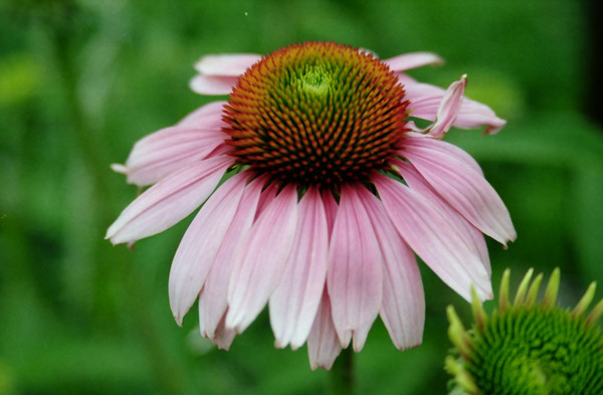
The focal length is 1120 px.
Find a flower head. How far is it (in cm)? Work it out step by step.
Pixel: (318, 196)
Edges: (119, 217), (495, 193)
Apparent size = √((495 - 119)² + (217 - 193)²) = 377 px
True size ≈ 7.4 cm
Depth = focal length · true size / apparent size = 1120 · 7.4 / 377 = 22.0 cm
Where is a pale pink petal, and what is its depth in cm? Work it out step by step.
Pixel: (353, 270)
Edges: (351, 186), (357, 351)
Apparent size = √((357 - 351)² + (351 - 186)²) = 165 px
True size ≈ 3.0 cm
Depth = focal length · true size / apparent size = 1120 · 3.0 / 165 = 20.4 cm
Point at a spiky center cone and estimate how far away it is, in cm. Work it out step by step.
Pixel: (317, 115)
Edges: (224, 119), (405, 109)
Apparent size = √((405 - 224)² + (119 - 109)²) = 181 px
True size ≈ 3.7 cm
Depth = focal length · true size / apparent size = 1120 · 3.7 / 181 = 22.9 cm
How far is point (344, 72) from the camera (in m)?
0.233
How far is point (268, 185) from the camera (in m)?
0.228
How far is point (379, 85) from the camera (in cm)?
23.1
